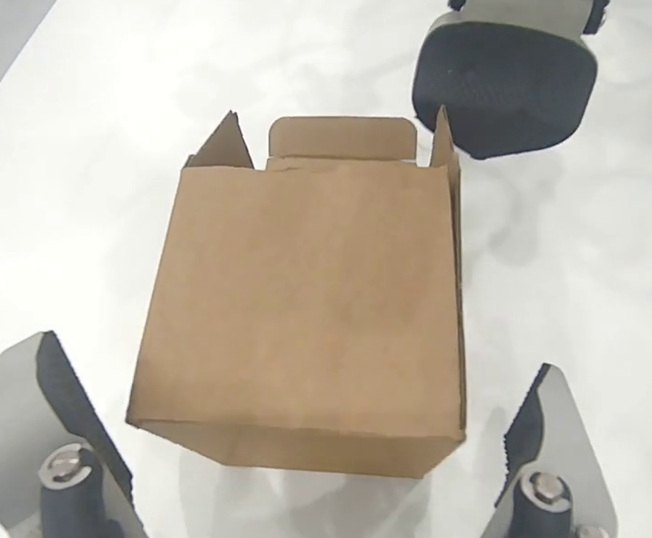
Q1. Depth estimate for the point at (134, 197), please. Answer in metres.
A1. About 0.249 m.

Q2. Depth of the point at (208, 128) from the viewer (metres)?
A2. Roughly 0.272 m.

Q3. Is the point at (363, 210) nearer the camera than the point at (186, 383), or is it the reverse?
A3. The point at (186, 383) sits closer.

Q4. The point at (458, 414) closer than the point at (471, 519)?
A4. yep

Q5. Quick sanity check: the point at (434, 278) more than 0.06 m out from the camera?
A5. yep

Q6. How far off is the point at (471, 519) from the point at (363, 210) (metres)?
A6. That's roughly 0.119 m.

